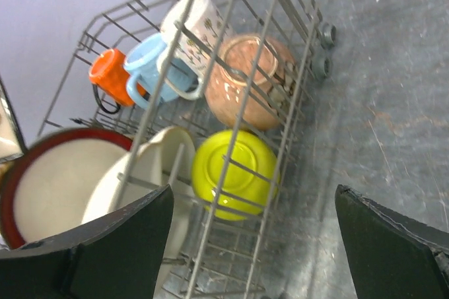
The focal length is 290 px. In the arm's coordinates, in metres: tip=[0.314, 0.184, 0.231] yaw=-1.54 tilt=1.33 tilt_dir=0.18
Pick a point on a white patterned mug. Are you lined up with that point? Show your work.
White patterned mug: pixel (205, 23)
Spot straight below the gripper: (358, 238)
Gap right in the image ≈ -0.123 m
Gap up in the image ≈ 0.265 m
Image right, in the arm's axes = (cos(yaw), sin(yaw)) = (cos(-1.54), sin(-1.54)) = (0.031, -1.000)
Image up, in the arm's axes = (-sin(yaw), cos(yaw)) = (1.000, 0.031)
Move = gap right × image right + gap up × image up = -0.123 × (0.031, -1.000) + 0.265 × (1.000, 0.031) = (0.261, 0.131) m
New position = tip + move = (0.314, 0.184) + (0.261, 0.131) = (0.575, 0.315) m
Distance to move = √(0.261² + 0.131²) = 0.292 m
Lined up (within 0.02 m)? 0.292 ≥ 0.02, so no
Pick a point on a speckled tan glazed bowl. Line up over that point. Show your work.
Speckled tan glazed bowl: pixel (238, 52)
Spot straight below the gripper: (358, 238)
Gap right in the image ≈ -0.077 m
Gap up in the image ≈ 0.202 m
Image right, in the arm's axes = (cos(yaw), sin(yaw)) = (cos(-1.54), sin(-1.54)) = (0.031, -1.000)
Image up, in the arm's axes = (-sin(yaw), cos(yaw)) = (1.000, 0.031)
Move = gap right × image right + gap up × image up = -0.077 × (0.031, -1.000) + 0.202 × (1.000, 0.031) = (0.200, 0.083) m
New position = tip + move = (0.314, 0.184) + (0.200, 0.083) = (0.514, 0.267) m
Distance to move = √(0.200² + 0.083²) = 0.217 m
Already lined up (within 0.02 m)? 0.217 ≥ 0.02, so no
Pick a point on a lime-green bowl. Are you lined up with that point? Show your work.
Lime-green bowl: pixel (253, 155)
Spot straight below the gripper: (358, 238)
Gap right in the image ≈ -0.076 m
Gap up in the image ≈ 0.083 m
Image right, in the arm's axes = (cos(yaw), sin(yaw)) = (cos(-1.54), sin(-1.54)) = (0.031, -1.000)
Image up, in the arm's axes = (-sin(yaw), cos(yaw)) = (1.000, 0.031)
Move = gap right × image right + gap up × image up = -0.076 × (0.031, -1.000) + 0.083 × (1.000, 0.031) = (0.081, 0.079) m
New position = tip + move = (0.314, 0.184) + (0.081, 0.079) = (0.395, 0.263) m
Distance to move = √(0.081² + 0.079²) = 0.113 m
Lined up (within 0.02 m)? 0.113 ≥ 0.02, so no
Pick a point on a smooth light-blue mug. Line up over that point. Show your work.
Smooth light-blue mug: pixel (140, 62)
Spot straight below the gripper: (358, 238)
Gap right in the image ≈ -0.271 m
Gap up in the image ≈ 0.280 m
Image right, in the arm's axes = (cos(yaw), sin(yaw)) = (cos(-1.54), sin(-1.54)) = (0.031, -1.000)
Image up, in the arm's axes = (-sin(yaw), cos(yaw)) = (1.000, 0.031)
Move = gap right × image right + gap up × image up = -0.271 × (0.031, -1.000) + 0.280 × (1.000, 0.031) = (0.272, 0.280) m
New position = tip + move = (0.314, 0.184) + (0.272, 0.280) = (0.586, 0.464) m
Distance to move = √(0.272² + 0.280²) = 0.390 m
Already lined up (within 0.02 m)? 0.390 ≥ 0.02, so no
